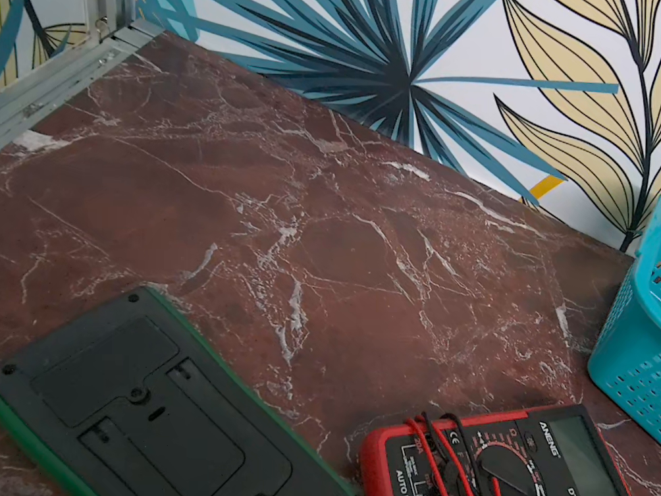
Prompt: For the point at [530, 11] and the red ANENG meter located at [520, 485], whose distance to the camera is larger?
Response: The point at [530, 11]

Prompt: Please determine how far apart the red ANENG meter located at [520, 485] and the point at [181, 269] are.
Response: 25.5 centimetres

Prompt: is the point at [181, 269] behind the point at [554, 244] depth-wise
Response: No

Prompt: Tell me the distance between the camera and the point at [644, 45].
Response: 42.0 centimetres

Prompt: How far away from the viewer does the point at [419, 246] sit?
Response: 40.9 centimetres

Prompt: distance from camera to the point at [541, 157]?
Response: 51.3 centimetres

Prompt: Does the point at [126, 281] sit beyond the 12 centimetres mark from the camera?
Response: Yes

